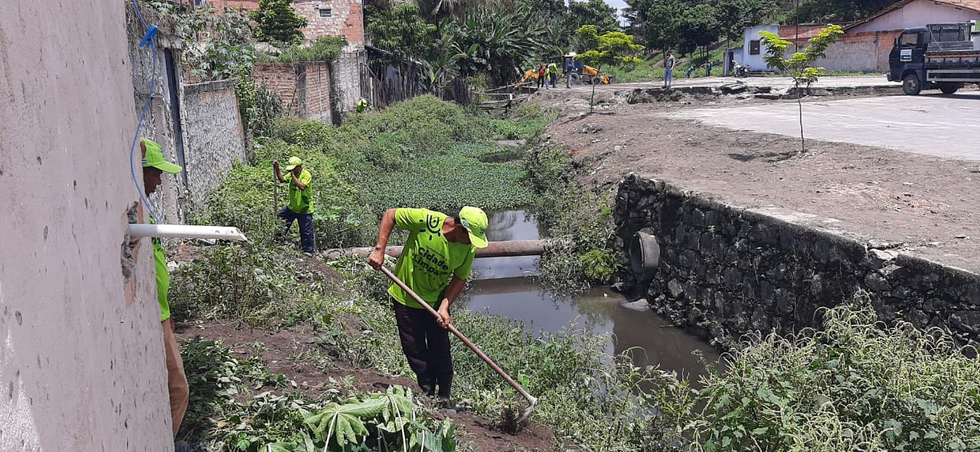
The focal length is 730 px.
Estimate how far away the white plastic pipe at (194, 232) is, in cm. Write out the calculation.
Edge pixels: (127, 229), (244, 234)
Physical span ≈ 35.2 cm
Span in pixels = √((244 − 127)² + (234 − 229)²) = 117 px
Distance from the camera = focal length × physical span / span in pixels = 730 × 35.2 / 117 = 219.6 cm
